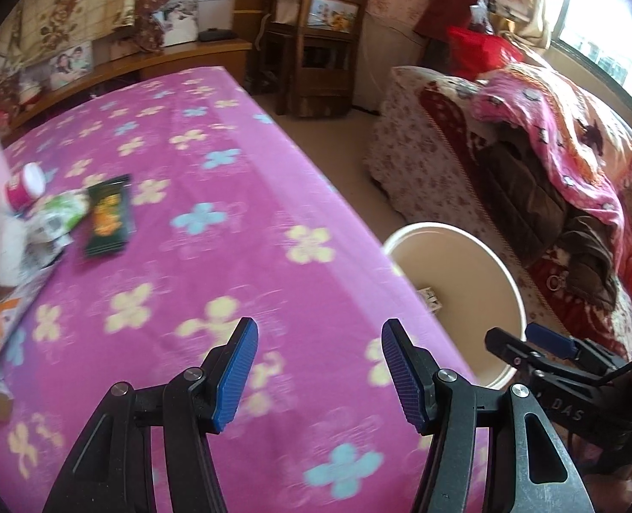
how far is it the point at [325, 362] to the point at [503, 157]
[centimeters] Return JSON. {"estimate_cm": 57.1}
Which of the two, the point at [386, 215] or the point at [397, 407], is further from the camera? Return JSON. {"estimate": "point at [386, 215]"}
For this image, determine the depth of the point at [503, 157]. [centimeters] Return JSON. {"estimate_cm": 43.9}
